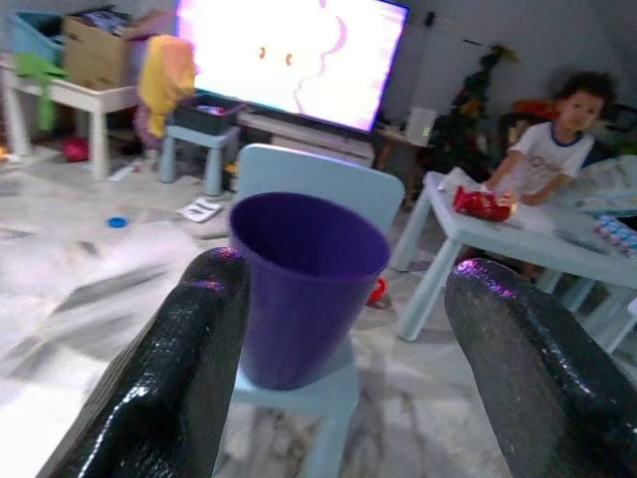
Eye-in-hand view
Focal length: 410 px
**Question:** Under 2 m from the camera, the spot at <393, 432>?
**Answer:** Yes

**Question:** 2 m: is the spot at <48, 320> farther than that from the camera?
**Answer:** No

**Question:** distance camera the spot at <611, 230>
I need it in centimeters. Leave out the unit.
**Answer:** 139.1

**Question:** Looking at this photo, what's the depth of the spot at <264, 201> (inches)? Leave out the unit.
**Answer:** 30.7

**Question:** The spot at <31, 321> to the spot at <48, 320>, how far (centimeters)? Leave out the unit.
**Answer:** 3.8

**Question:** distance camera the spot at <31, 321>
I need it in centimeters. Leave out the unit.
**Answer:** 109.2

